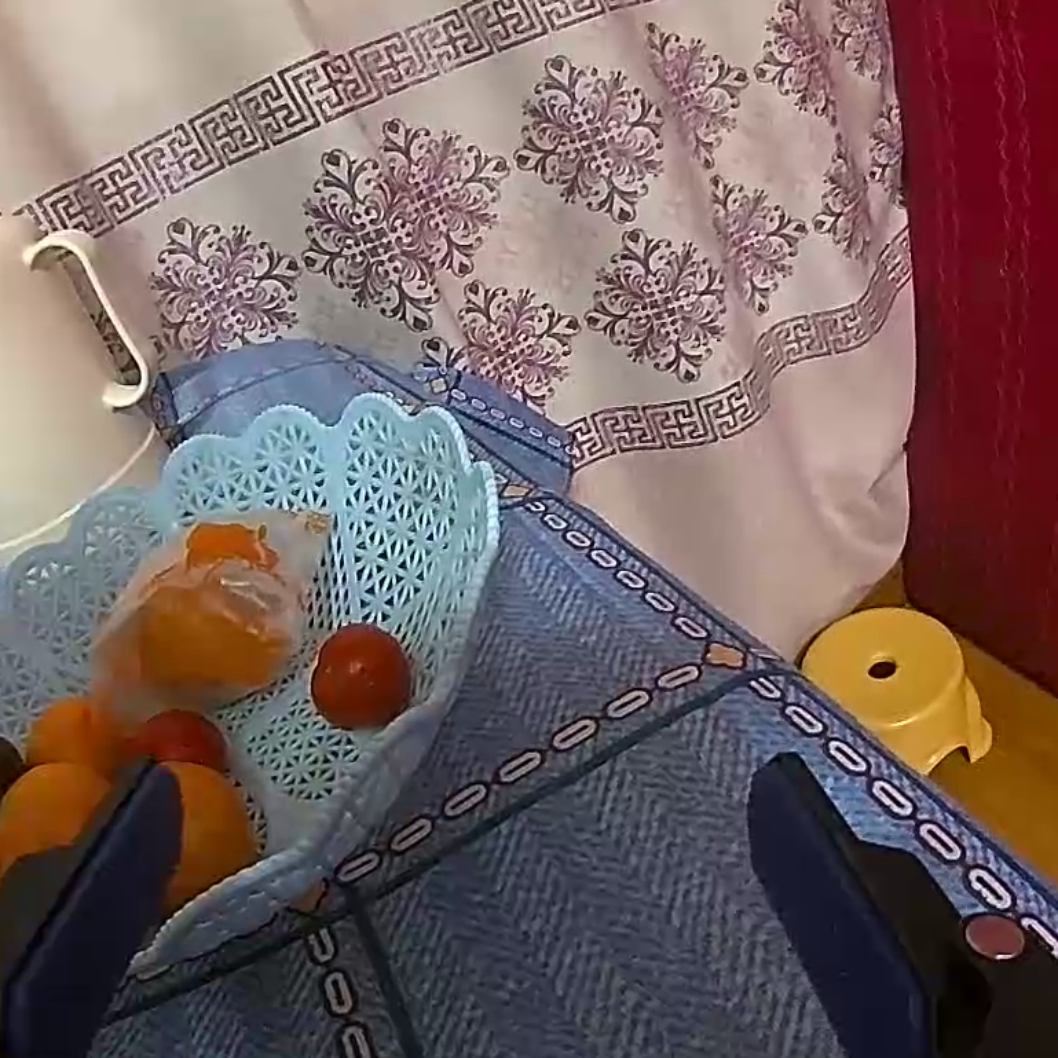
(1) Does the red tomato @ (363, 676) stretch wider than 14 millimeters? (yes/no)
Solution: yes
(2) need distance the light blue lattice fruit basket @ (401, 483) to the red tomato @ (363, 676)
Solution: The distance is about 2.7 inches.
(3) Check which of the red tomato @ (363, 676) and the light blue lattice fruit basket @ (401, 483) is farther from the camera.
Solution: The more distant is the light blue lattice fruit basket.
